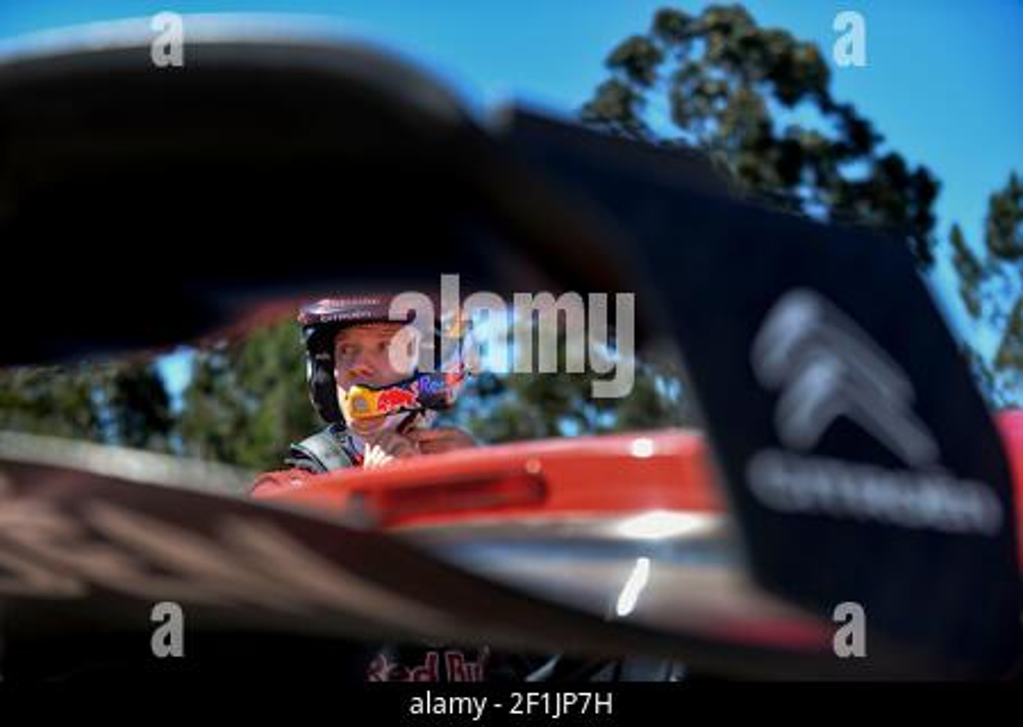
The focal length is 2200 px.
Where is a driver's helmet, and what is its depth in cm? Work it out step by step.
Location: (378, 396)
Edge pixels: (303, 341), (460, 385)
Size in pixels = sqrt((460 - 303)^2 + (385 - 341)^2) = 163 px
Real size ≈ 31.0 cm
Distance = focal length * real size / size in pixels = 2200 * 31.0 / 163 = 418.4 cm
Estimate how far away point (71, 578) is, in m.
2.276
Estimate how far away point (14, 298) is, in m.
2.313
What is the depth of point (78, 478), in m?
2.208
